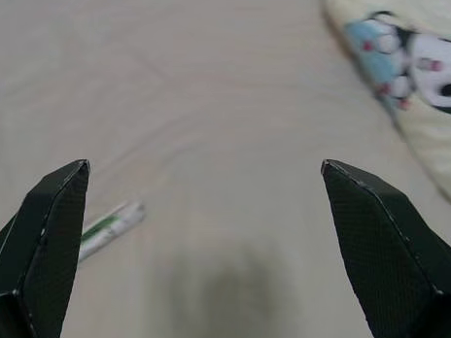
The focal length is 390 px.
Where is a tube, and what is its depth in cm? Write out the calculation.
Location: (109, 228)
Edges: (100, 217), (114, 238)
Apparent size = sqrt((114 - 100)^2 + (238 - 217)^2) = 25 px
True size ≈ 2.7 cm
Distance from the camera = focal length * true size / apparent size = 390 * 2.7 / 25 = 42.1 cm
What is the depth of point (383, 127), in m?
0.458
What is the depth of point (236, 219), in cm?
41.0
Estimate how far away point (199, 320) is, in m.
0.355
